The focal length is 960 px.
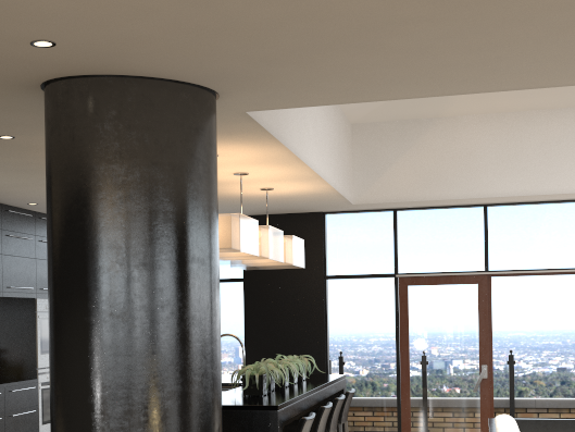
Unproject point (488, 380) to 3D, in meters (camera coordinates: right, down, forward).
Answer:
(2.07, 1.70, 9.98)

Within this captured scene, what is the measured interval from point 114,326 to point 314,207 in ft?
19.2

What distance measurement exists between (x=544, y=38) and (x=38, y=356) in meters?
6.72

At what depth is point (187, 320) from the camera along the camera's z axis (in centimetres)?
451

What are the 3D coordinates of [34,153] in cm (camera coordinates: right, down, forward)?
(-170, -42, 640)

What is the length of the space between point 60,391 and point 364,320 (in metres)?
6.33

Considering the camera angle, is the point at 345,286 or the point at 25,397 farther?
the point at 345,286

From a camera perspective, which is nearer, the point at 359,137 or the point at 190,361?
the point at 190,361

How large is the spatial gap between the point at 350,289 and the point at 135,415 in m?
6.27

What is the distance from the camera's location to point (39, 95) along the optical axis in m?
4.78

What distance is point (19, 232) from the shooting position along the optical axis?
9.20 metres

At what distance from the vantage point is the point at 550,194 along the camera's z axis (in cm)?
954

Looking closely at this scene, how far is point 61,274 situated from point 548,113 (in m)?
6.44

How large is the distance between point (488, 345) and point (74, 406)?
256 inches

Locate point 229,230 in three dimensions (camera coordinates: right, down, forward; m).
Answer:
(-0.38, 0.09, 6.33)

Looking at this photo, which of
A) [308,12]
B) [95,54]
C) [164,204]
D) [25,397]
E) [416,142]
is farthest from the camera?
[416,142]

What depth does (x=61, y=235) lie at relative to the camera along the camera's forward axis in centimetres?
440

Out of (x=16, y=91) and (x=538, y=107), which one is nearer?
(x=16, y=91)

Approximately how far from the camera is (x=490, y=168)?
31.7 ft

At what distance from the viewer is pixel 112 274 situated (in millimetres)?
4357

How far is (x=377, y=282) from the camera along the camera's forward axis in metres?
10.4

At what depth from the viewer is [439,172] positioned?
9768 millimetres

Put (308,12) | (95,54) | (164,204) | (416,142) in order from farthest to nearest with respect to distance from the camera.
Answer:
(416,142) → (164,204) → (95,54) → (308,12)
